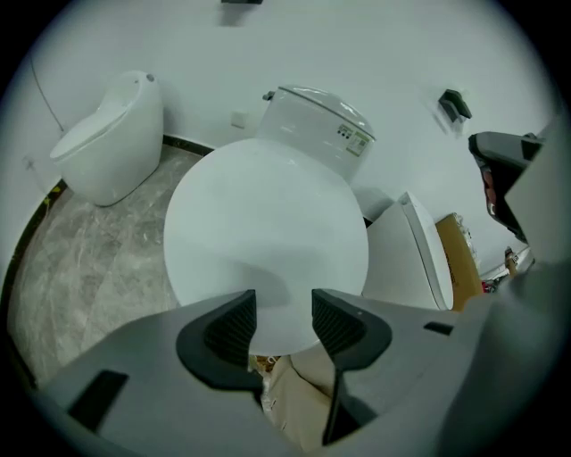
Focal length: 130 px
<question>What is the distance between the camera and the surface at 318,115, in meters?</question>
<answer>0.353 meters</answer>
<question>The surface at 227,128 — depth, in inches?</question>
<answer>27.6 inches</answer>
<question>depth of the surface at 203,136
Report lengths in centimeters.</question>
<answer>75.8 centimeters</answer>
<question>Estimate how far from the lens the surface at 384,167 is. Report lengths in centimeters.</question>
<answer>68.1 centimeters</answer>
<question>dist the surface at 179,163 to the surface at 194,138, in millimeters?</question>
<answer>215 millimeters</answer>
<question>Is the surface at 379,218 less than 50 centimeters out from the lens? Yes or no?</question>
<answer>no</answer>
